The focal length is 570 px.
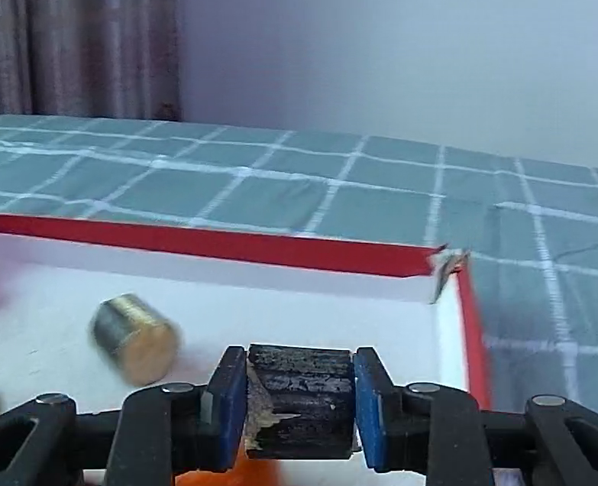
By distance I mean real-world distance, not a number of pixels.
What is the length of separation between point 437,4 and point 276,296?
939mm

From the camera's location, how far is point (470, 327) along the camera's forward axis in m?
0.275

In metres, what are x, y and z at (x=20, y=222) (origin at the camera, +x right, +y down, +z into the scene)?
(-0.199, -0.013, 0.373)

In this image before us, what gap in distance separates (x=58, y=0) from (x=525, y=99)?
987 mm

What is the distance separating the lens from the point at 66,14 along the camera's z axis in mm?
1081

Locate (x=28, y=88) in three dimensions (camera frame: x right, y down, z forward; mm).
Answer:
(-579, -327, 1093)

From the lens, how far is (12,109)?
104.2 cm

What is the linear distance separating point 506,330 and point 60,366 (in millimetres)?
255

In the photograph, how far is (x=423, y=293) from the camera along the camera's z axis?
13.49 inches

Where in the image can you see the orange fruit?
[230,484]

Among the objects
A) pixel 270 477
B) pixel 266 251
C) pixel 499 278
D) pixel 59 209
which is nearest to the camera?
pixel 270 477

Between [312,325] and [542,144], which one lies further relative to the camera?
[542,144]

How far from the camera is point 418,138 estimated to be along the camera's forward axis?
120.8 cm

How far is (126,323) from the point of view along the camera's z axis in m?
0.265

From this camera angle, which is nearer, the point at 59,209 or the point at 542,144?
the point at 59,209

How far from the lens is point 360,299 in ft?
1.140

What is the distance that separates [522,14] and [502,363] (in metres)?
0.923

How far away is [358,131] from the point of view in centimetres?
127.2
